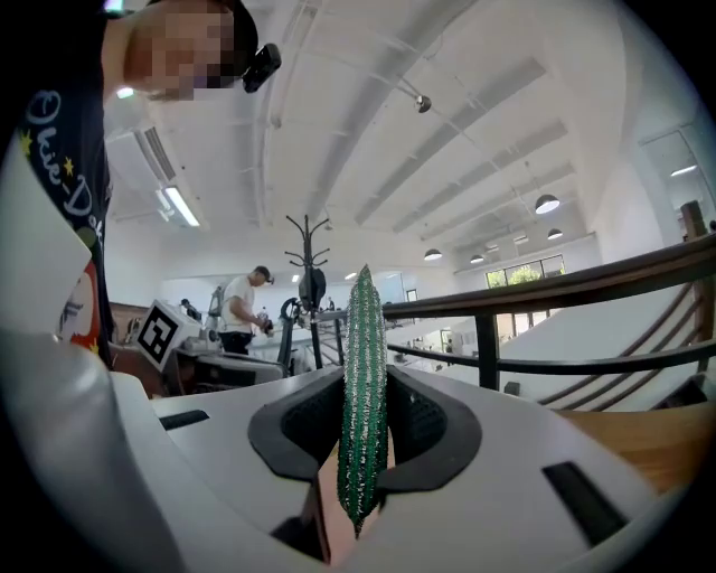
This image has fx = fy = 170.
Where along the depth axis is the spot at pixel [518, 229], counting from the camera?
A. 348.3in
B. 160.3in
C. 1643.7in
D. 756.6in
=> B
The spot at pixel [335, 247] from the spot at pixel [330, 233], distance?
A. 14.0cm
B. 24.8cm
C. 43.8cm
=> C
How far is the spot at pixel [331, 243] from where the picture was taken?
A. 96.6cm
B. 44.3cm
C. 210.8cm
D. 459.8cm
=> D
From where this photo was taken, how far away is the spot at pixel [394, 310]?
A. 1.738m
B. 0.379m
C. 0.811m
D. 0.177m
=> C
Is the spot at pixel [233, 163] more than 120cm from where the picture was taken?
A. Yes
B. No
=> A
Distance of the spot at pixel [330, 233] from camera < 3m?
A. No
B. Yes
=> A
